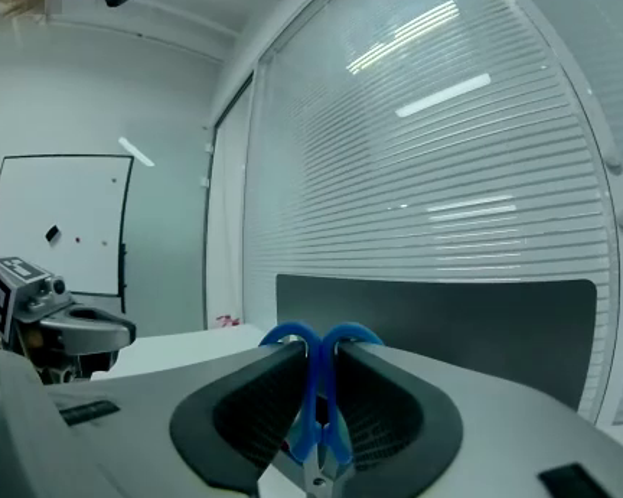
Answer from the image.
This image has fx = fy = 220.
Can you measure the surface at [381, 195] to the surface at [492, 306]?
340 mm.
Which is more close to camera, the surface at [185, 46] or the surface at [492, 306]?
The surface at [492, 306].
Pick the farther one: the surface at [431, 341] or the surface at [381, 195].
The surface at [381, 195].
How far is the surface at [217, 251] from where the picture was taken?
1701 mm.
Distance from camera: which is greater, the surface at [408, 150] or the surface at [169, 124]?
The surface at [169, 124].
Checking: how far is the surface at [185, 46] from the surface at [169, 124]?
998 mm.
